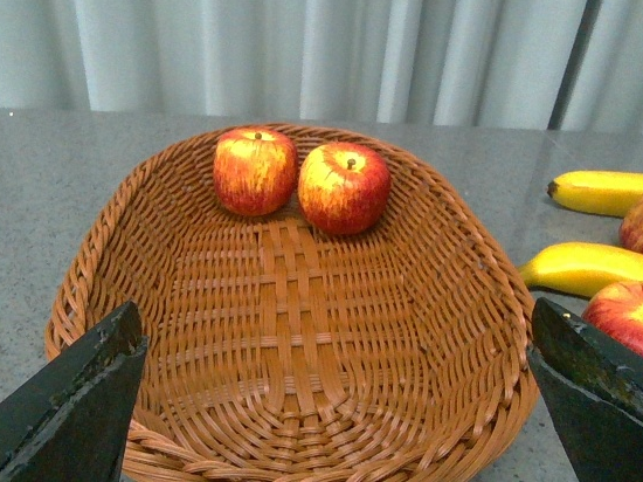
### To turn away from the banana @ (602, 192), should the wrist camera pan left or right?
a: right
b: left
b

### Suppose the banana gets packed so it sits right over the red apple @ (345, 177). In the photo, does the banana move right or left?
a: right
b: left
b

